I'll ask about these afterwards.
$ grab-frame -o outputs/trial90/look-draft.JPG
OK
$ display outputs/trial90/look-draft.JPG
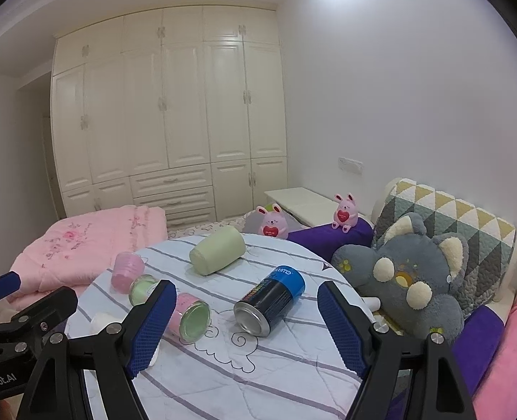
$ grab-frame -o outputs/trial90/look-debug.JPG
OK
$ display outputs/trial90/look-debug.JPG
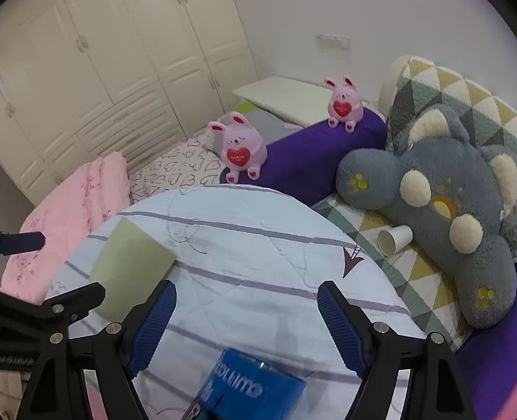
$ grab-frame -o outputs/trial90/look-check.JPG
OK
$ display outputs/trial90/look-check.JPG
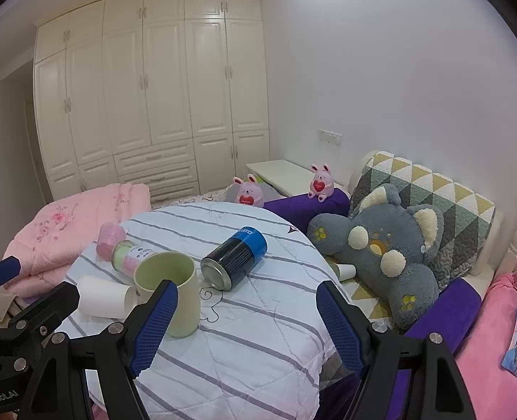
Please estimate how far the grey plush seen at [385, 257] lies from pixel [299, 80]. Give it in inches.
about 58.3 in
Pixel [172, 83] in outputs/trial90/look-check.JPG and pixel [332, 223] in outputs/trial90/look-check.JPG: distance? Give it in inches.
about 71.3 in
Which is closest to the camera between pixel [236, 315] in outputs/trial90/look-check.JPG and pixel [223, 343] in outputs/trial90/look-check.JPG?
pixel [223, 343] in outputs/trial90/look-check.JPG
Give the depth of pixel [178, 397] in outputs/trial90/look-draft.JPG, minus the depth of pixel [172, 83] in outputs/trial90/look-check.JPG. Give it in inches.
-59.2 in
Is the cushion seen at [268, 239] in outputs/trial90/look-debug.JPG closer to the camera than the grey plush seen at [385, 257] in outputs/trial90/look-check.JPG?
yes
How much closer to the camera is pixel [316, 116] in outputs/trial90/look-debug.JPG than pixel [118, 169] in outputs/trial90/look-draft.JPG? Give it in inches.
33.1 in
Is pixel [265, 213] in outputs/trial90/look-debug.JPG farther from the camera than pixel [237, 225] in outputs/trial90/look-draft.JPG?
no
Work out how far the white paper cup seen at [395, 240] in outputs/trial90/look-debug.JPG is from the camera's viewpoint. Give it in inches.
about 18.6 in
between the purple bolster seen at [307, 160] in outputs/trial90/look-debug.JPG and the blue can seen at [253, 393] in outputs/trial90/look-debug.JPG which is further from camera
the purple bolster
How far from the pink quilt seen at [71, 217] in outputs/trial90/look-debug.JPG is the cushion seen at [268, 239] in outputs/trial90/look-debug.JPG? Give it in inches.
about 37.8 in
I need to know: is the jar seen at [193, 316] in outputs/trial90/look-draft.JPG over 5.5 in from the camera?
yes
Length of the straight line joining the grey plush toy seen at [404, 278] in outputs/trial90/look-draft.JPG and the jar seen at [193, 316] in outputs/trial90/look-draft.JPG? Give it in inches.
about 27.1 in
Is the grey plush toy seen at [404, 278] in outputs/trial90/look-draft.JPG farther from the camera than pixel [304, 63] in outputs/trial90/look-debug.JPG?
no
